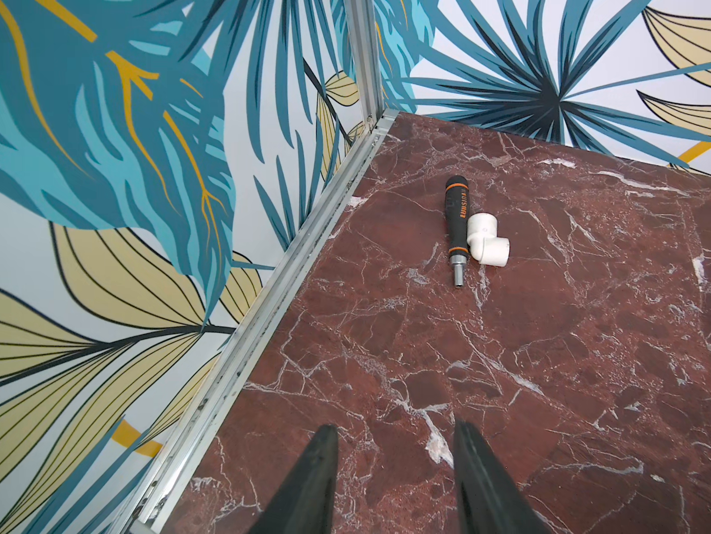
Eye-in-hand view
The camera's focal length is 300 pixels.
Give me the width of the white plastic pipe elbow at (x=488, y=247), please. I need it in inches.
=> approx. 2.0 inches
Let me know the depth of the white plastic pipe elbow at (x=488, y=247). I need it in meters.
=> approx. 0.367 meters
